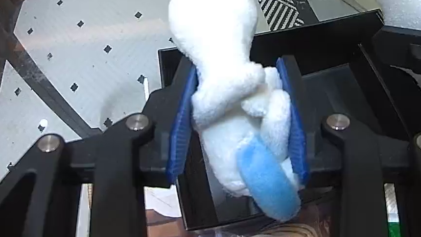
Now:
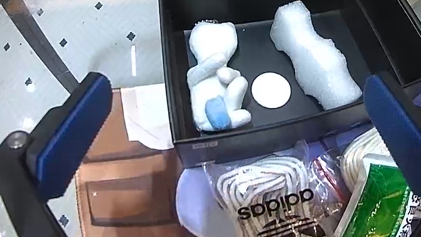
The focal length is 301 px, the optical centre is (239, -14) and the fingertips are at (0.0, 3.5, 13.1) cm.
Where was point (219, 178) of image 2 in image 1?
out of view
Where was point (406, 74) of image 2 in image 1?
[416, 129]
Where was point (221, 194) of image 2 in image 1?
out of view
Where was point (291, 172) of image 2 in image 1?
out of view
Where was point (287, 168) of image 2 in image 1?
[297, 234]
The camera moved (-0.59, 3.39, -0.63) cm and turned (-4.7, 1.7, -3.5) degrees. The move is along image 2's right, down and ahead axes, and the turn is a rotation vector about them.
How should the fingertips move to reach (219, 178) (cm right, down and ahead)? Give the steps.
Match in image 1: out of view, so can't triangulate
Estimated depth: about 15.6 cm
Right of the camera: about -1.2 cm
Down from the camera: about 11.7 cm
Offset = (right, down, depth) - fingertips = (-1.2, 11.7, 15.6) - (0.0, 3.5, 13.1) = (-1.2, 8.2, 2.5) cm
Is that point where the fingertips would close? no
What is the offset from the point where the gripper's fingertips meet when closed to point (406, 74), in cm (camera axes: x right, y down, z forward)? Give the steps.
Match in image 1: (416, 129)
Lens distortion: too large to triangulate
Estimated depth: about 19.8 cm
Right of the camera: about 12.8 cm
Down from the camera: about 6.7 cm
Offset = (right, down, depth) - fingertips = (12.8, 6.7, 19.8) - (0.0, 3.5, 13.1) = (12.8, 3.2, 6.7) cm
Is that point where the fingertips would close? no
